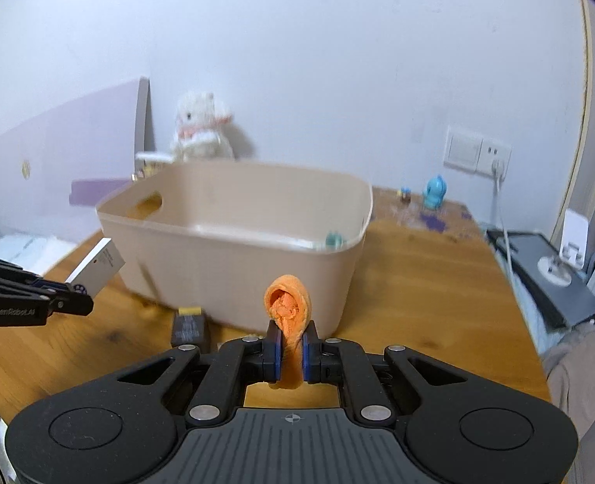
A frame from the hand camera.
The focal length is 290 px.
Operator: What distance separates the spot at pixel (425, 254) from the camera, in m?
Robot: 0.436 m
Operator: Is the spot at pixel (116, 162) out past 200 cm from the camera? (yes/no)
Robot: no
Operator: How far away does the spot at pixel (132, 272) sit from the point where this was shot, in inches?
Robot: 11.3 in
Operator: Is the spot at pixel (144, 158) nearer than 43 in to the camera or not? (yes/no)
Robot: yes
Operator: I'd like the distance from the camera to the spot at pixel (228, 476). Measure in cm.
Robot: 3.6 cm
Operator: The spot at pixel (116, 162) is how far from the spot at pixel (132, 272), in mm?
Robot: 617 mm
